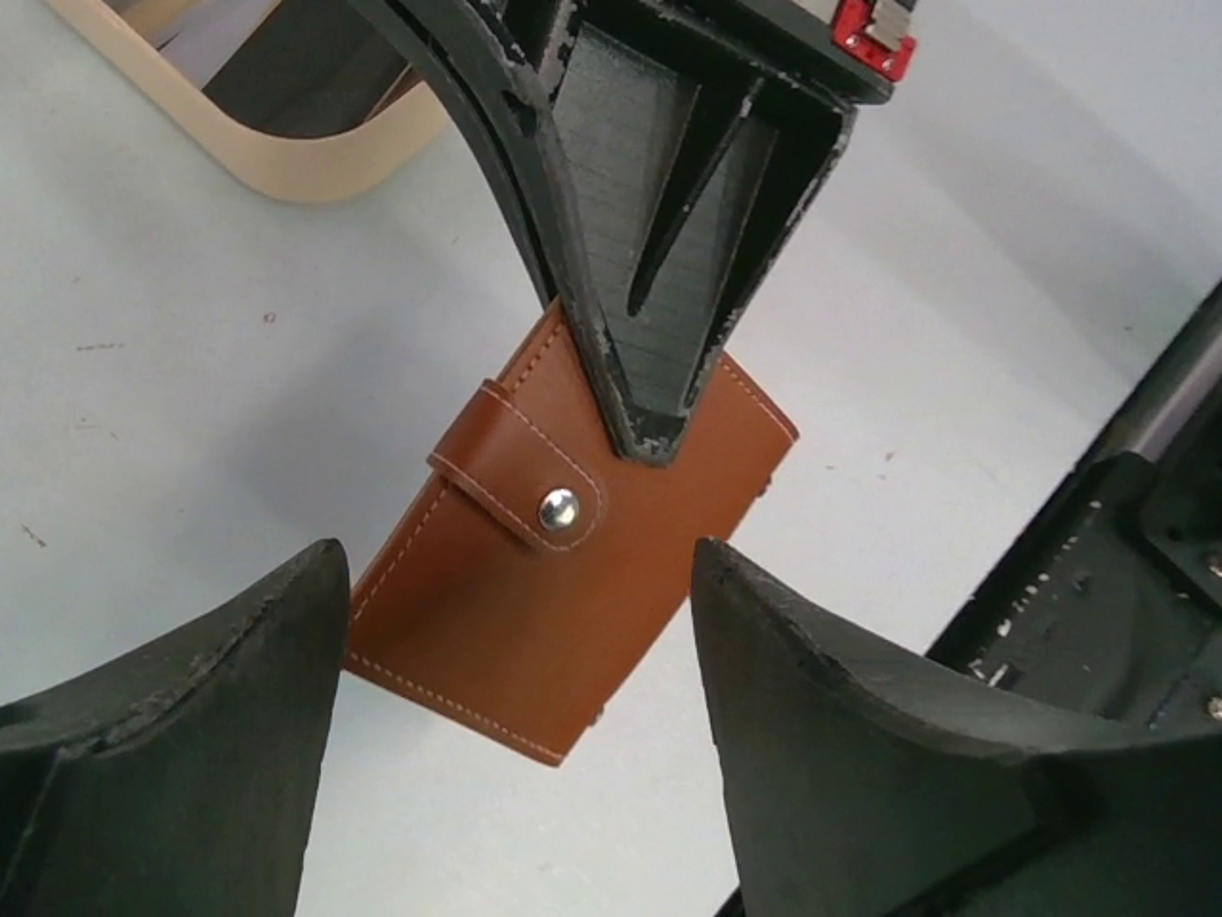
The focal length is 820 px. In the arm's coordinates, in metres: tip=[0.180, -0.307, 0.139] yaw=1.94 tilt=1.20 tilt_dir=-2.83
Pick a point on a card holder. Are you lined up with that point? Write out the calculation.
Card holder: pixel (520, 593)
Where the gripper would land, going straight down: (500, 585)
Gap right in the picture ≈ 0.005 m
Gap up in the picture ≈ -0.001 m
Picture right, in the arm's axes = (cos(yaw), sin(yaw)) = (cos(1.94), sin(1.94)) = (-0.361, 0.933)
Picture up, in the arm's axes = (-sin(yaw), cos(yaw)) = (-0.933, -0.361)
Move = gap right · picture right + gap up · picture up = 0.005 · (-0.361, 0.933) + (-0.001) · (-0.933, -0.361) = (-0.001, 0.005) m
Target = tip + move = (0.180, -0.307) + (-0.001, 0.005) = (0.179, -0.302) m
Length of the move = √((-0.001)² + 0.005²) = 0.005 m
Lined up (within 0.02 m)? 0.005 < 0.02, so yes
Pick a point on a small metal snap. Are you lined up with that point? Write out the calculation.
Small metal snap: pixel (560, 507)
Where the gripper would land, going straight down: (500, 585)
Gap right in the picture ≈ 0.012 m
Gap up in the picture ≈ 0.016 m
Picture right, in the arm's axes = (cos(yaw), sin(yaw)) = (cos(1.94), sin(1.94)) = (-0.361, 0.933)
Picture up, in the arm's axes = (-sin(yaw), cos(yaw)) = (-0.933, -0.361)
Move = gap right · picture right + gap up · picture up = 0.012 · (-0.361, 0.933) + 0.016 · (-0.933, -0.361) = (-0.019, 0.005) m
Target = tip + move = (0.180, -0.307) + (-0.019, 0.005) = (0.161, -0.302) m
Length of the move = √((-0.019)² + 0.005²) = 0.01965 m
Lined up (within 0.02 m)? 0.01965 < 0.02, so yes
